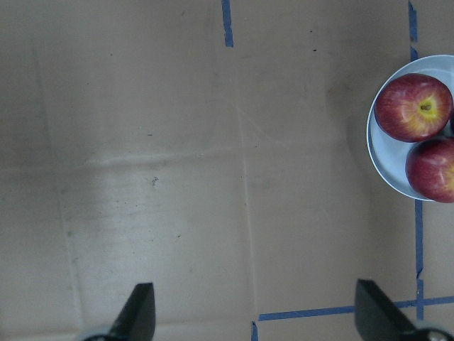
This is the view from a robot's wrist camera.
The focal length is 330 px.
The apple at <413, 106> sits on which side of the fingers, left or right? right
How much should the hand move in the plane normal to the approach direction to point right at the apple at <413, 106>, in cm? right: 19.0 centimetres; up: 11.0 centimetres
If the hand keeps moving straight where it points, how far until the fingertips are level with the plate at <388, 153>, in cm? 27.0 centimetres
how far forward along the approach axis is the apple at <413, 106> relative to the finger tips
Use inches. 8.2 inches
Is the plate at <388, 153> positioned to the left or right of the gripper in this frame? right
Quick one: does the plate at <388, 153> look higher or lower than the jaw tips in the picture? higher
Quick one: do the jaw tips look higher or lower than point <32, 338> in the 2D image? higher
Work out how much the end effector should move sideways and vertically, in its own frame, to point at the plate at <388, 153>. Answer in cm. right: 19.4 centimetres; up: 5.6 centimetres
